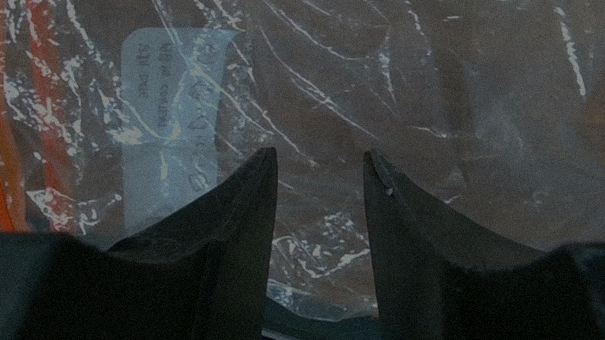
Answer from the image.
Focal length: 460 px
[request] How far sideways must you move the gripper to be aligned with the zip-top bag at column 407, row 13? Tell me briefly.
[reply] 0.041 metres right, roughly.
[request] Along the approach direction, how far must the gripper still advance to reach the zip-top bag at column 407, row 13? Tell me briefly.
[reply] About 0.089 metres along the axis.
